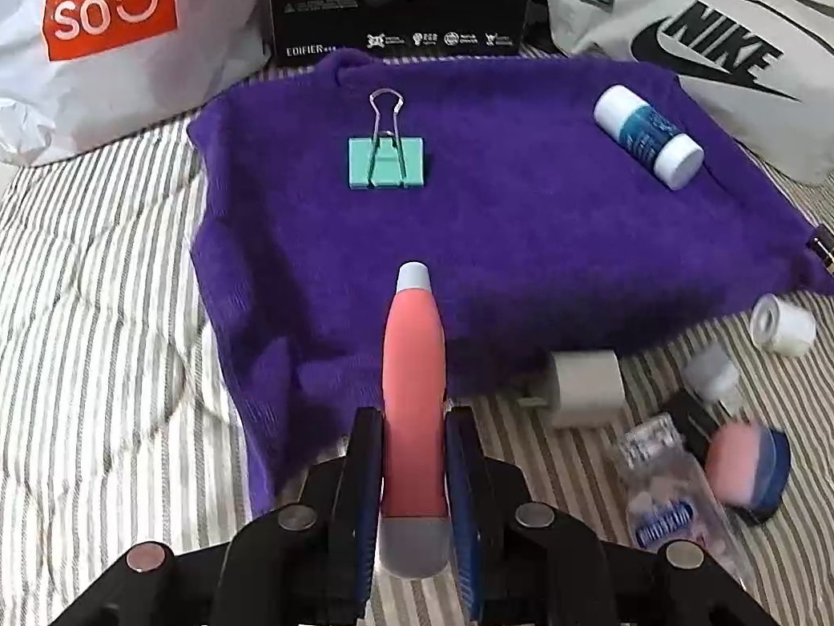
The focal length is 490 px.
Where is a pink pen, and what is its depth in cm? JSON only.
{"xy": [414, 381], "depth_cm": 12.3}
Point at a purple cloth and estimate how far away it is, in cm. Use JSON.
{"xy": [499, 188], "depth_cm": 27.8}
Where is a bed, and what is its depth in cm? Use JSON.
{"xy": [82, 301], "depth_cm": 22.9}
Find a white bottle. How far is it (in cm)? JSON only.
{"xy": [646, 134], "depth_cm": 28.1}
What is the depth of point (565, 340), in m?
0.191
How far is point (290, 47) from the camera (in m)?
0.347
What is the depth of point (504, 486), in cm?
8.6
